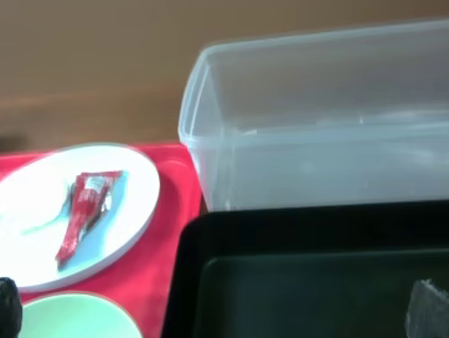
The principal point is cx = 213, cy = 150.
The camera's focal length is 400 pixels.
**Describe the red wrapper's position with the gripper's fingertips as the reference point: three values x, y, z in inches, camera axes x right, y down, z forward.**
(-4.7, -0.1, 12.1)

